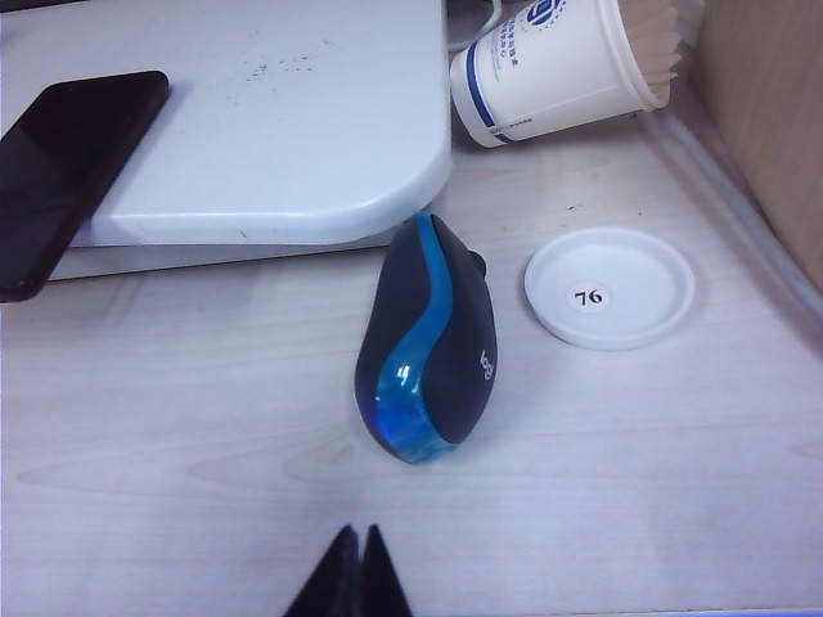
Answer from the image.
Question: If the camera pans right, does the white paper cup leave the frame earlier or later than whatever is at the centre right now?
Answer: later

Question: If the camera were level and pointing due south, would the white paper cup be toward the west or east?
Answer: west

